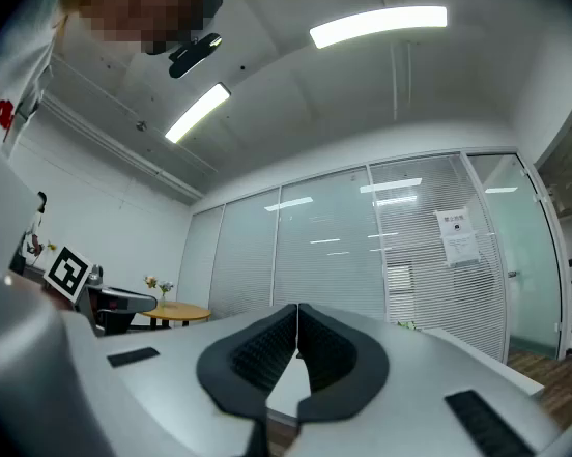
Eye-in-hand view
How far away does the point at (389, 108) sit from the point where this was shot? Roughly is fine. Roughly 1.59 meters
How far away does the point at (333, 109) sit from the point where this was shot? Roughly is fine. Roughly 2.06 meters
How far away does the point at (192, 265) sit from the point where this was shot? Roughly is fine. Roughly 2.57 meters
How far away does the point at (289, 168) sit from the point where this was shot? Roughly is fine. Roughly 2.12 meters
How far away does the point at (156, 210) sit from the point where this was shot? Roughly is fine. Roughly 2.71 meters
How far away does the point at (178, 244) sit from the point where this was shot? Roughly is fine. Roughly 2.92 meters
